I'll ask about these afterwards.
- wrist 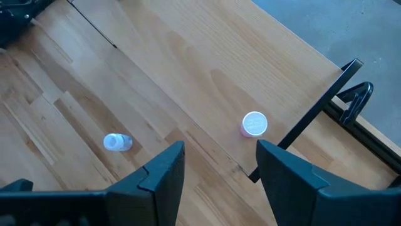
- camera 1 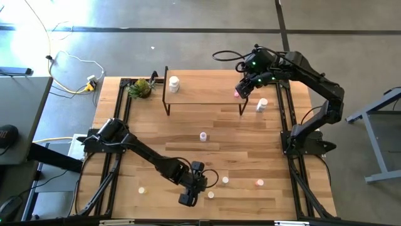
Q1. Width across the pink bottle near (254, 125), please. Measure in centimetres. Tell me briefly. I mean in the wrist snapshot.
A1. 2.9 centimeters, roughly.

